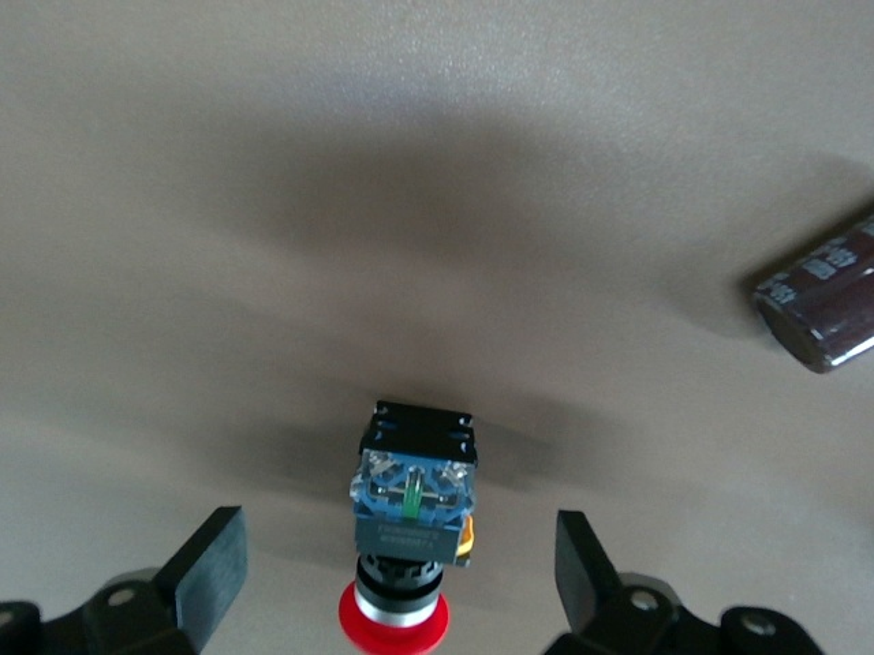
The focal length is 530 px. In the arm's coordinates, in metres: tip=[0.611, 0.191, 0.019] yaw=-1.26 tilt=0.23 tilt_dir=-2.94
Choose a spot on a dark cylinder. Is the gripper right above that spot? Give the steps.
Dark cylinder: pixel (814, 306)
Where the gripper would land: (405, 521)
Error right in the image ≈ 0.110 m
Error up in the image ≈ 0.070 m
Image right, in the arm's axes = (cos(yaw), sin(yaw)) = (cos(-1.26), sin(-1.26)) = (0.306, -0.952)
Image up, in the arm's axes = (-sin(yaw), cos(yaw)) = (0.952, 0.306)
Move = error right × image right + error up × image up = 0.110 × (0.306, -0.952) + 0.070 × (0.952, 0.306) = (0.100, -0.083) m
Target = tip + move = (0.611, 0.191) + (0.100, -0.083) = (0.711, 0.108) m
Length of the move = √(0.100² + (-0.083)²) = 0.130 m
Lined up (within 0.02 m)? 0.130 ≥ 0.02, so no
